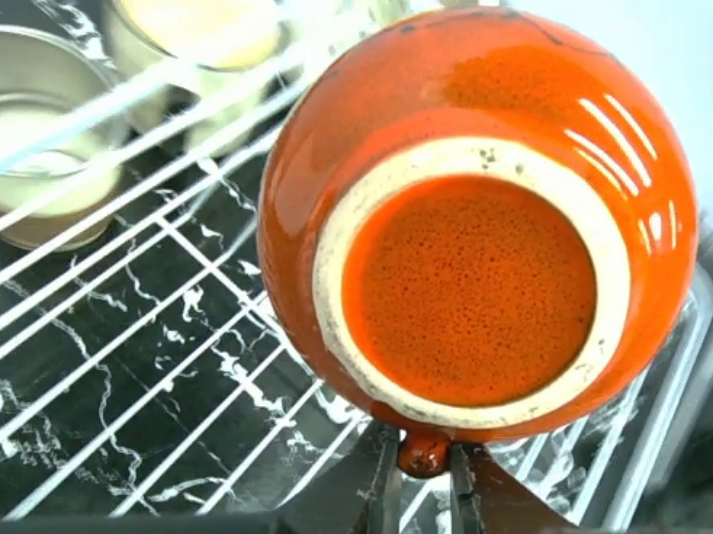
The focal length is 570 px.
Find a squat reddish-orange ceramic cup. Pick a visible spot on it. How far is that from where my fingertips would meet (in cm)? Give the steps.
Where the fingertips would meet: pixel (429, 427), depth ≈ 14.9 cm
Squat reddish-orange ceramic cup: pixel (478, 202), depth ≈ 8.7 cm
Forward = object depth - fingertip depth = 8.7 - 14.9 = -6.2 cm
Right of the fingertips ≈ 0.8 cm
Down from the fingertips ≈ -4.3 cm
Straight-line distance = √(forward² + right² + down²) = √((-6.2)² + 0.8² + (-4.3)²) = 7.6 cm
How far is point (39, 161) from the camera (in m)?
0.29
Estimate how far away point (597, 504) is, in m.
0.42
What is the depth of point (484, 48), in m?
0.09
